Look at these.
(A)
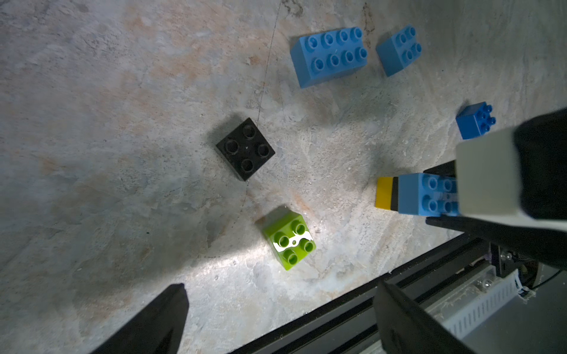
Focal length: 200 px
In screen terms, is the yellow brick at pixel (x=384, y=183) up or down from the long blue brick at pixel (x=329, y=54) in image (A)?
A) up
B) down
B)
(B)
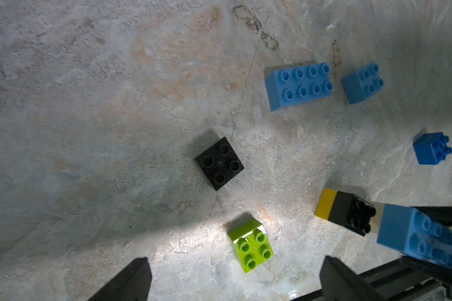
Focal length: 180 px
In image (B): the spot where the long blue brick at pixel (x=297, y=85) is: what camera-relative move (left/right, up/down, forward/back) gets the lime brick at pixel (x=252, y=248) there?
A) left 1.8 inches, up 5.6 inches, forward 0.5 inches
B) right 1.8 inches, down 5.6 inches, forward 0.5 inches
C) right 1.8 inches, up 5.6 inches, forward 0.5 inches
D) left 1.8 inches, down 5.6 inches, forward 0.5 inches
C)
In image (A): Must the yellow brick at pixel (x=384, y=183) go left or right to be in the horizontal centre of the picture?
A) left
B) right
A)
